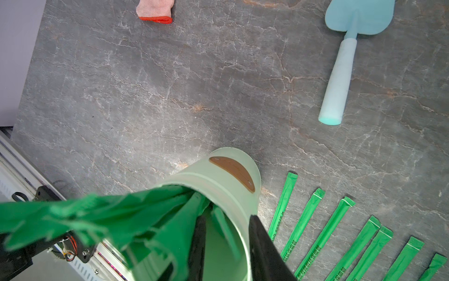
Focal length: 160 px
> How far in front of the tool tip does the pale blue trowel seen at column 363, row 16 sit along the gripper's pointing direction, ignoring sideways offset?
~178 mm
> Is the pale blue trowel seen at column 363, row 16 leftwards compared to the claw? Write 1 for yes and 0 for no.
0
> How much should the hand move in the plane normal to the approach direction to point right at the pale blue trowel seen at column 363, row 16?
right: 172 mm and up: 125 mm
